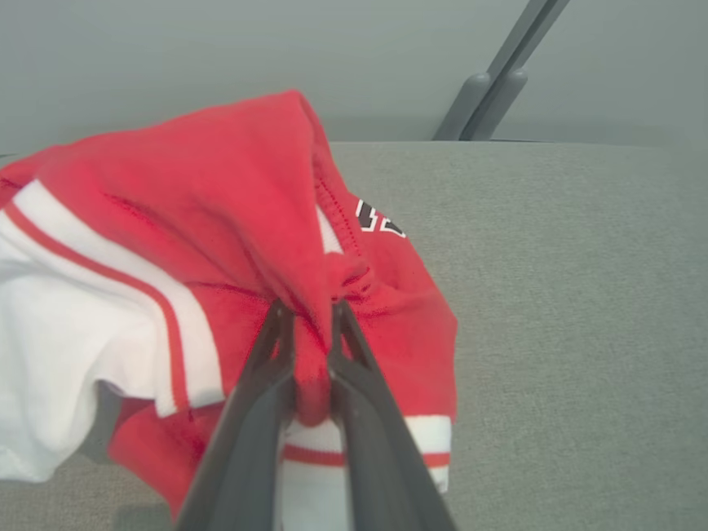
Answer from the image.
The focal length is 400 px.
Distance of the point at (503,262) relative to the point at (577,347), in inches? I'd say 3 inches.
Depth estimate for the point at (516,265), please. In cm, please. Around 35 centimetres.
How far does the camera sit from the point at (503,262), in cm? Its depth is about 35 centimetres.
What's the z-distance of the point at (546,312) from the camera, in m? I'd say 0.34 metres.
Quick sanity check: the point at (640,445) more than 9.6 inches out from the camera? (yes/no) Yes
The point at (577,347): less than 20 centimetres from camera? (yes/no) No
